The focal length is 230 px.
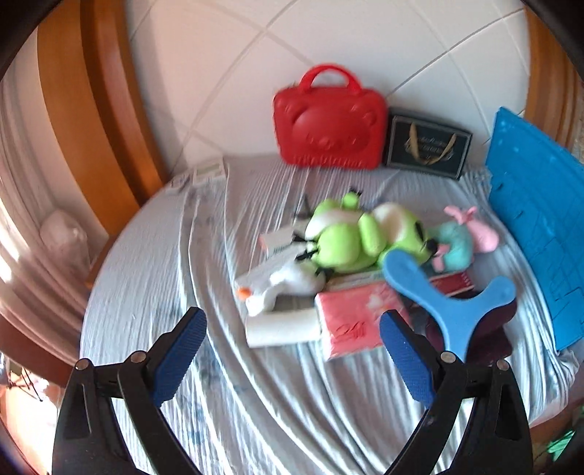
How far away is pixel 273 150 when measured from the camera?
707 mm

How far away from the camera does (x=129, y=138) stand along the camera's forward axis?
20.60 inches

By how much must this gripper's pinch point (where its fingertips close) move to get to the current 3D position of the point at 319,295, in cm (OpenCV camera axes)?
(3.9, 3.0, 16.1)

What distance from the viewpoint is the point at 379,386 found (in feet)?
0.784

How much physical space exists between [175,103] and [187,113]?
0.198 feet

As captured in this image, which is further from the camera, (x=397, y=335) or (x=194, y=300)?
(x=194, y=300)

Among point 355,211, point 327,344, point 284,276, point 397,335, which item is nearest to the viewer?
point 397,335

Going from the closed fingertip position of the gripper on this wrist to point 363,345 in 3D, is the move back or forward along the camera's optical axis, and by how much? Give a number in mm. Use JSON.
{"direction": "forward", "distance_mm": 112}

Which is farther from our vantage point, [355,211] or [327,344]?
[355,211]

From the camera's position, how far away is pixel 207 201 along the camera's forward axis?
1.802ft

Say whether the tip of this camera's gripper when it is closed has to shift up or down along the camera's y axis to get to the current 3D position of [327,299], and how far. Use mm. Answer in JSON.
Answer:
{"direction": "down", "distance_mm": 34}

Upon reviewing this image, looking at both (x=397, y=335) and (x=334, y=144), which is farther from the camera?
(x=334, y=144)

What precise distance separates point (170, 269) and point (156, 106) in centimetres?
58.2

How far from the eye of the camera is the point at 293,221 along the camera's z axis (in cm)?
46.3

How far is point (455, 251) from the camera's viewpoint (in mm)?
295

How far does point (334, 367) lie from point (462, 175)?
69.8 cm

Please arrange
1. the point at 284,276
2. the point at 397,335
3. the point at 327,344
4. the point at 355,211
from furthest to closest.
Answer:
the point at 355,211 > the point at 284,276 > the point at 327,344 > the point at 397,335

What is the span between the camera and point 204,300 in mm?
347

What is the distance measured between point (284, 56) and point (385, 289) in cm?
65.0

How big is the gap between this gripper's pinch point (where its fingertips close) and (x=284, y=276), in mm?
185

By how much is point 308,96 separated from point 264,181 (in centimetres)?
25.6

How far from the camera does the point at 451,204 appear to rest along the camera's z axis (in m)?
0.473

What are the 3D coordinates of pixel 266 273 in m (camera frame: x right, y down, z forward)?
(-0.037, 0.043, 0.354)

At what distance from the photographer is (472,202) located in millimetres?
452

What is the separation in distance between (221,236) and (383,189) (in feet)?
1.350

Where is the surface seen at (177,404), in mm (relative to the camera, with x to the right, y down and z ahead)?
(-163, 229, 233)

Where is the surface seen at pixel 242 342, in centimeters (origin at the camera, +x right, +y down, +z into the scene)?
(-6.8, 13.7, 29.6)
